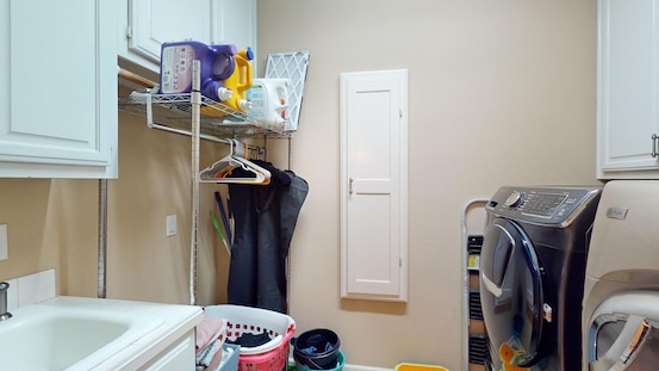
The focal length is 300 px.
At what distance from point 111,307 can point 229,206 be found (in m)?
0.88

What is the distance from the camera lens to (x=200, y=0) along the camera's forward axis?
4.84 ft

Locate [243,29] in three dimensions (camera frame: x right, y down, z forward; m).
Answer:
(-0.52, -0.97, 1.90)

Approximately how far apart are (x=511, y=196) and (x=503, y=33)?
1033mm

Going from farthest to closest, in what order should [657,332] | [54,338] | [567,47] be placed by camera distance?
[567,47] → [54,338] → [657,332]

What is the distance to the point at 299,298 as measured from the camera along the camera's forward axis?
6.69ft

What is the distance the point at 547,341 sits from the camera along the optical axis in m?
0.98

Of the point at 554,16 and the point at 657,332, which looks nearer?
the point at 657,332

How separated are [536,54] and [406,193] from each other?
1.11 meters

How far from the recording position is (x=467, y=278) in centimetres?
175

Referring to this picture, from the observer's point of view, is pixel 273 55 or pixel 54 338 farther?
pixel 273 55

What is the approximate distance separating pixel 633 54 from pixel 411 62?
1.06 m

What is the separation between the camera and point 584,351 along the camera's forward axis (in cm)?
77

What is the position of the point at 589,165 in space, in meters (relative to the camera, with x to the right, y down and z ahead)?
(1.49, -0.12, 1.65)

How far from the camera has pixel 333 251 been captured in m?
1.99

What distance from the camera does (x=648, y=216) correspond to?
63 centimetres

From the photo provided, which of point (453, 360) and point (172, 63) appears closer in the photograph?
point (172, 63)

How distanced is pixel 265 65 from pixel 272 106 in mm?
640

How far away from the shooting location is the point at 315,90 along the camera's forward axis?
2000 millimetres

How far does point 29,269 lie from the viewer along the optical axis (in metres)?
1.08

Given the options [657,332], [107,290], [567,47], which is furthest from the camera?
[567,47]

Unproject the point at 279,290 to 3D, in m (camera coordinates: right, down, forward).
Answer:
(-0.29, 0.62, 1.82)

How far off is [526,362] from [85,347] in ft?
4.91
